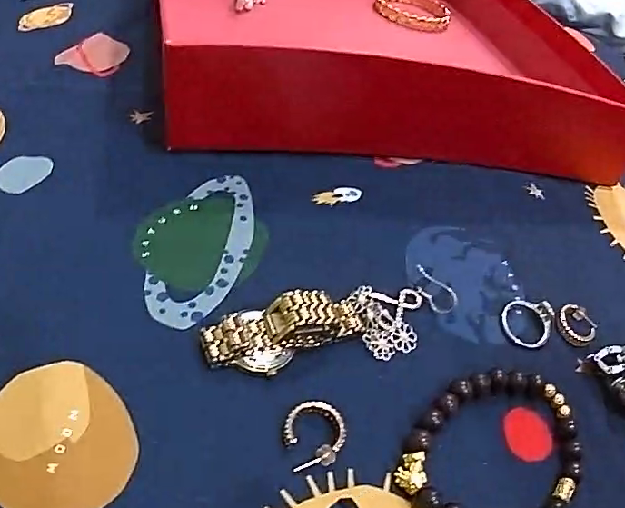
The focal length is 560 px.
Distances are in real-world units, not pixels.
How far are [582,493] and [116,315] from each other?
16.2cm

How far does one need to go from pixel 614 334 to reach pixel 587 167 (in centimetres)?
9.8

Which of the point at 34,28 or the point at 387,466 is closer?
the point at 387,466

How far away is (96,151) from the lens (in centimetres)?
21.7

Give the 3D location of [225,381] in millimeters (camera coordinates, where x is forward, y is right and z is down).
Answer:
(156, -25, 36)

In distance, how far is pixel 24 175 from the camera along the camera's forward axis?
200mm

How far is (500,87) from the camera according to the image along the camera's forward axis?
223mm

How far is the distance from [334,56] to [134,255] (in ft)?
0.340

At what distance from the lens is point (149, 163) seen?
21.6 centimetres

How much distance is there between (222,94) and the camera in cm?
20.4

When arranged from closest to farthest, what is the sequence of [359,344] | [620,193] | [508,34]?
[359,344], [620,193], [508,34]

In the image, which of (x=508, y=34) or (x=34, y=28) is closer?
(x=34, y=28)

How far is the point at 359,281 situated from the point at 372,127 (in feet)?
0.239

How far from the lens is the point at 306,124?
224 mm

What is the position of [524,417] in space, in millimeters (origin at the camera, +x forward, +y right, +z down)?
(171, 73, 49)

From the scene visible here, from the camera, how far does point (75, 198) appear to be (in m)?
0.196

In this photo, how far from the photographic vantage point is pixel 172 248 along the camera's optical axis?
0.186 m

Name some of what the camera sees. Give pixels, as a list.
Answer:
- dark beaded bracelet [487, 462]
